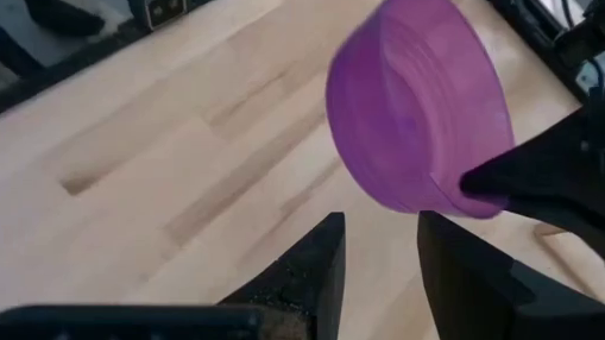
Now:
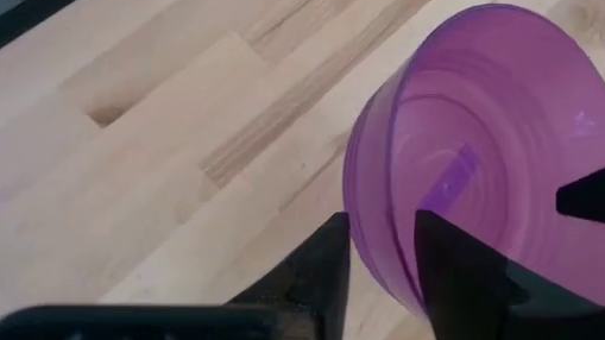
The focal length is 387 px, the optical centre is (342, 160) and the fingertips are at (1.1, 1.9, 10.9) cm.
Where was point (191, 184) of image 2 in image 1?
[155, 246]
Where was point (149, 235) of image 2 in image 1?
[112, 294]
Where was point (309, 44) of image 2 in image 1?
[261, 125]
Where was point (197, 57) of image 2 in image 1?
[164, 135]
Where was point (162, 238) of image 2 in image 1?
[127, 292]
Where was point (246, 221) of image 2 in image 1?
[204, 278]
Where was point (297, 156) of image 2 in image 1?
[250, 220]
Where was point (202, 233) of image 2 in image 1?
[163, 290]
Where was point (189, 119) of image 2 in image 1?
[155, 188]
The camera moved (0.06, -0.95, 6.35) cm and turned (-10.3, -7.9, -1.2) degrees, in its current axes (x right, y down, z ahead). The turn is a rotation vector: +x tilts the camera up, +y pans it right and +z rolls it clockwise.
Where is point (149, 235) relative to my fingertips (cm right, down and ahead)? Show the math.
Same point in image 1: (112, 294)
Lens distortion: small
With the camera's turn undone = (112, 294) rotated by (10.3, 7.9, 1.2) degrees = (185, 210)
Shift in x = 185 − 149 = 36 px
Pixels from centre = 185 − 342 = -157 px
Depth = (focal length × move right − pixels from centre × move ahead) / shift = (387 × 0.06 − (-157) × 6.35) / 36 = (23.22 − (-996.95)) / 36 = 1020.17 / 36 = 28.3 cm
Right of the camera ≈ -14.3 cm
Down from the camera ≈ 5.6 cm
From the fingertips = (right, down, depth) − fingertips = (-14.3, 5.6, 28.3) − (1.1, 1.9, 10.9) = (-15.4, 3.7, 17.4) cm
Between the fingers? no
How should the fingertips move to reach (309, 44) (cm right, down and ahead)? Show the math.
Same point in image 1: (261, 125)
Lens distortion: small
With the camera's turn undone = (261, 125) rotated by (10.3, 7.9, 1.2) degrees = (315, 53)
Shift in y = 53 − 44 = 9 px, too small to triangulate
Depth by eye ≈ 34.3 cm
Right of the camera = (x − centre x) × depth / focal length = (309 − 342) × 34.3 / 387 = -2.9 cm
Down from the camera = (y − centre y) × depth / focal length = (44 − 160) × 34.3 / 387 = -10.3 cm
From the fingertips = (right, down, depth) − fingertips = (-2.9, -10.3, 34.3) − (1.1, 1.9, 10.9) = (-4.0, -12.2, 23.4) cm
Between the fingers? no
